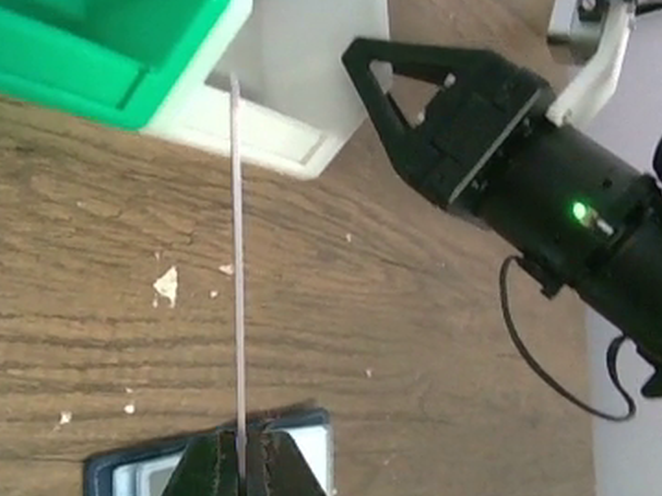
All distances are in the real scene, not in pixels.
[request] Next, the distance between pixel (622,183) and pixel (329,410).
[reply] Approx. 210 mm
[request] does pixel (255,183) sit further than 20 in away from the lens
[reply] No
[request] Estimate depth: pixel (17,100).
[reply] Approx. 274 mm
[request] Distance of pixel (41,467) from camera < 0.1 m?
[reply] No
